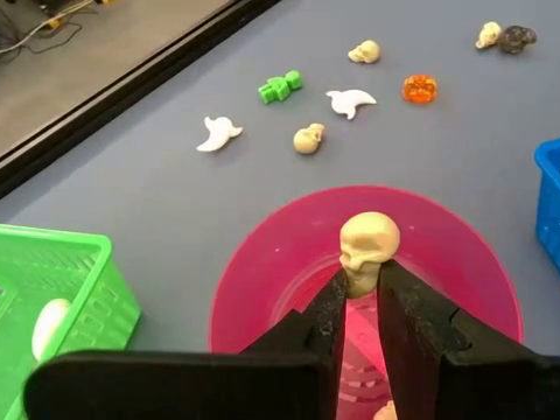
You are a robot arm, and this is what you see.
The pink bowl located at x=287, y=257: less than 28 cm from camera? Yes.
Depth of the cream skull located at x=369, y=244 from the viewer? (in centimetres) 9.8 cm.
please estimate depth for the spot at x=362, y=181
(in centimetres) 23.5 cm.
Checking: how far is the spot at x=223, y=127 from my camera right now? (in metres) 0.279 m.
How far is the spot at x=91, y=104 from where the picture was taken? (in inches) 12.6 in.
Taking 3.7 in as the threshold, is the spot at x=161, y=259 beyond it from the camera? Yes.
